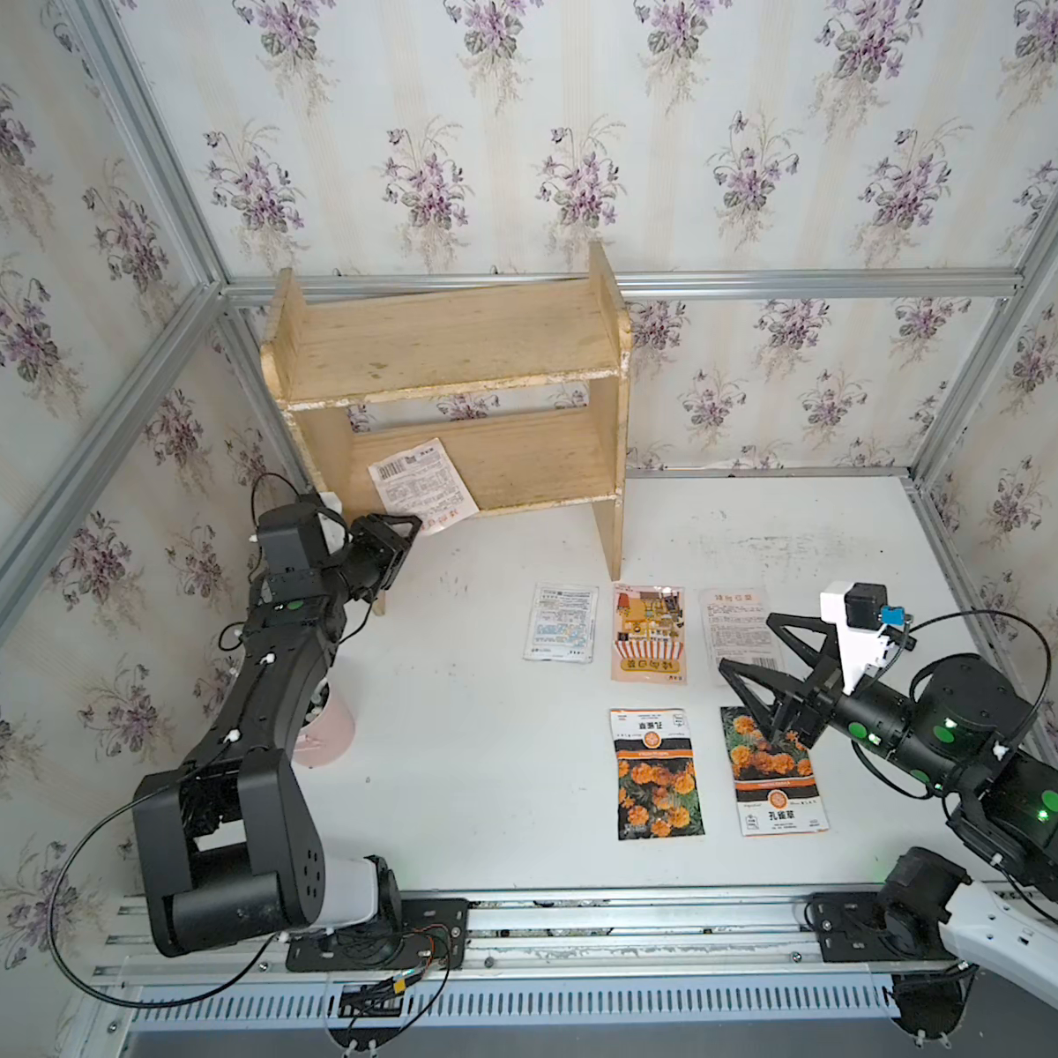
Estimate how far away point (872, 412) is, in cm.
117.8
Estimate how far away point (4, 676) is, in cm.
62.5
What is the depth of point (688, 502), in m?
1.215
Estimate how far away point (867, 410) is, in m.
1.175
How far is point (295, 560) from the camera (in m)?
0.648
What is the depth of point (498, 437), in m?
0.992
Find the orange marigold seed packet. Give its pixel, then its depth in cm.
(658, 793), 84.6 cm
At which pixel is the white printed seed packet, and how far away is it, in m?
(563, 617), 1.022 m
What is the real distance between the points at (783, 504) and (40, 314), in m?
1.094
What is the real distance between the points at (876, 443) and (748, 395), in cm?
29.2
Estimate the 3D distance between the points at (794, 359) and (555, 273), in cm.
43.2
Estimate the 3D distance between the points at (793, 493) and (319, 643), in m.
0.908
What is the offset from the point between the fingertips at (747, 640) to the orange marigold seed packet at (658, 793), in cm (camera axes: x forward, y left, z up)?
21.6, 6.6, -23.7
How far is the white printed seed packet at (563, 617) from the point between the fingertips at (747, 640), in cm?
44.0
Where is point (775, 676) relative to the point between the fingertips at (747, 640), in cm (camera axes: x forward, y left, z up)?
-7.7, -0.6, -1.8
